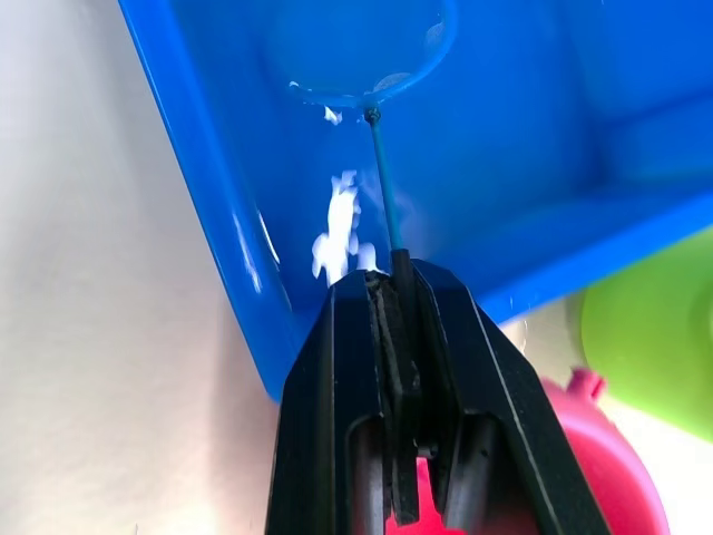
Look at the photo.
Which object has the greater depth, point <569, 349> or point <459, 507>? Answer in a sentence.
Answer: Point <569, 349> is the farther one.
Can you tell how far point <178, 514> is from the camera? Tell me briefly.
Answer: Estimated at 17.0 centimetres.
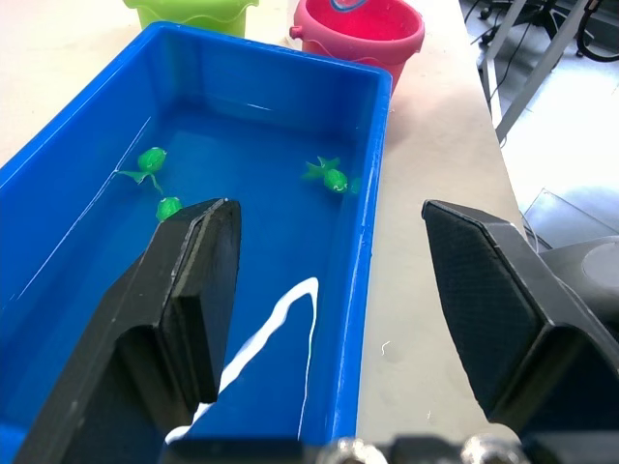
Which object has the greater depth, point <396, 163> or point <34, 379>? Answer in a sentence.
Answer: Point <396, 163> is the farther one.
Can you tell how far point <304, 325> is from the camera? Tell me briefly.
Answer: Estimated at 20.6 centimetres.
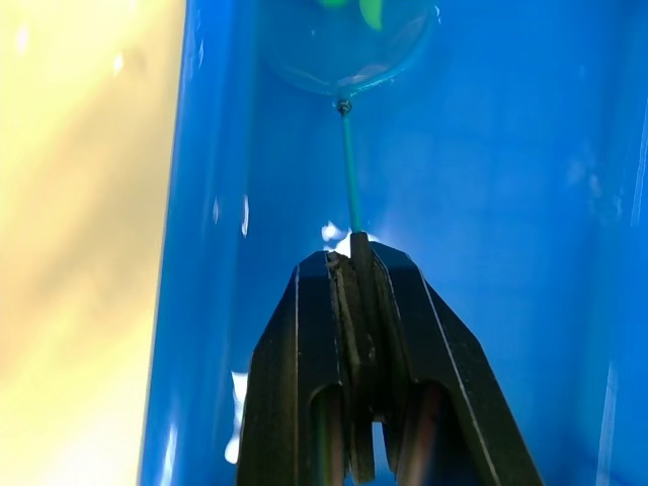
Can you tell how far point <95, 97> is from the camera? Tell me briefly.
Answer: Estimated at 15.6 centimetres.
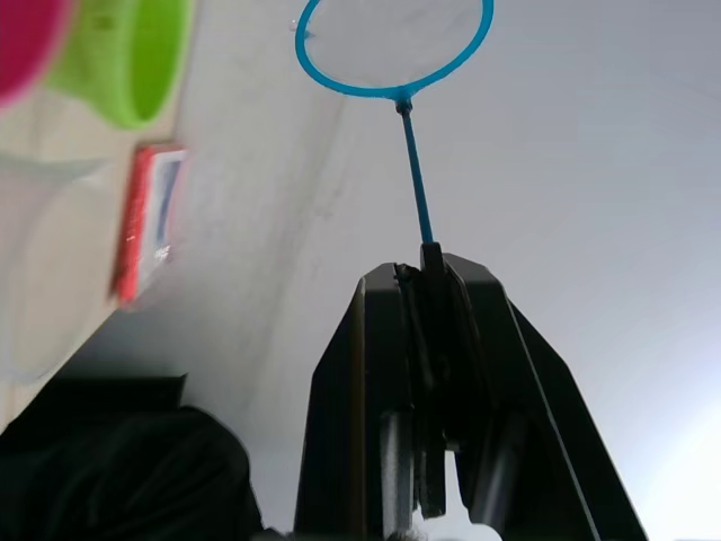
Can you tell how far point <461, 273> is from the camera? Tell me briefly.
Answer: Estimated at 7.8 centimetres.
